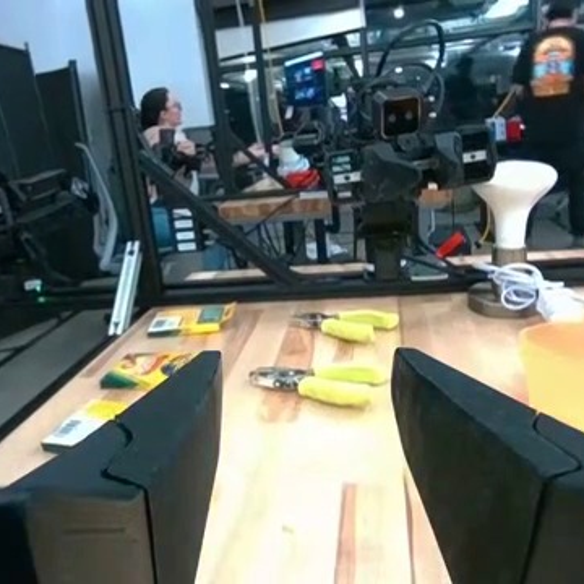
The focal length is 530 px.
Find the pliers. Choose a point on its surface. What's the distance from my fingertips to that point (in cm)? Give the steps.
Where the fingertips would meet: at (318, 377), depth ≈ 10.9 cm
Pliers: at (336, 383), depth ≈ 48.7 cm
Ahead = object depth − fingertip depth = 48.7 − 10.9 = 37.8 cm
Right of the fingertips ≈ 5.3 cm
Down from the fingertips ≈ 7.0 cm
Straight-line distance = √(ahead² + right² + down²) = √(37.8² + 5.3² + 7.0²) = 38.8 cm
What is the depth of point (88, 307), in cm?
85.3
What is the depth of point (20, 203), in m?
0.802
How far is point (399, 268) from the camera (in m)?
0.747
